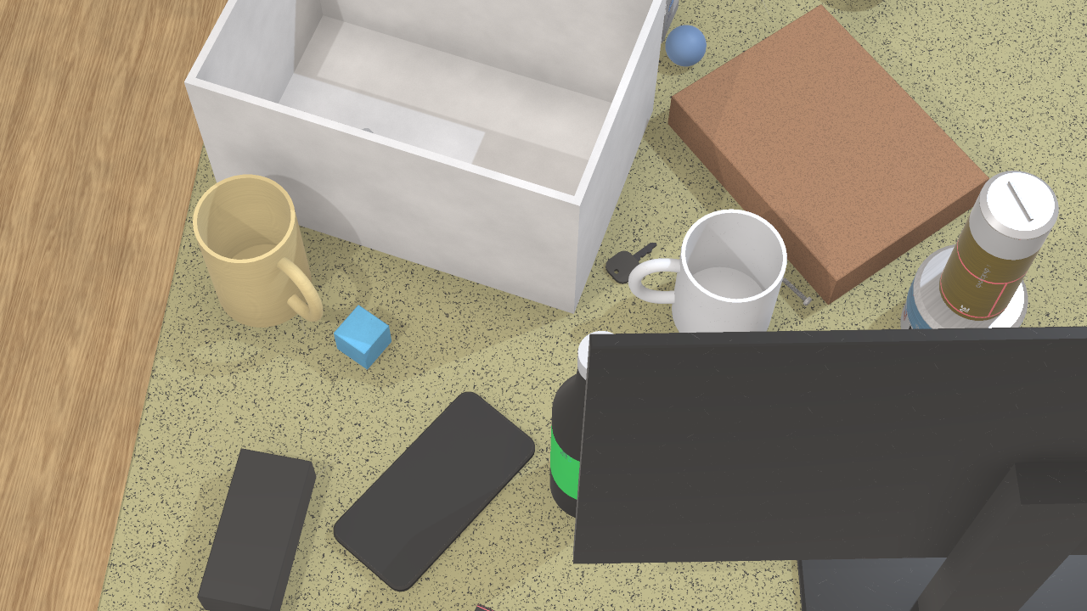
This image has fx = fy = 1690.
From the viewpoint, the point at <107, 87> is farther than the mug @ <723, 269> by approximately 0.92 metres.
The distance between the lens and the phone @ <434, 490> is 1.25 metres.
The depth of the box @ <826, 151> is 1.34 metres.
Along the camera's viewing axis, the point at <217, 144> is 1.28 metres out.
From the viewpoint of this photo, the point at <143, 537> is 1.24 metres away.
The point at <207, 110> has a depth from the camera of 1.24 metres.
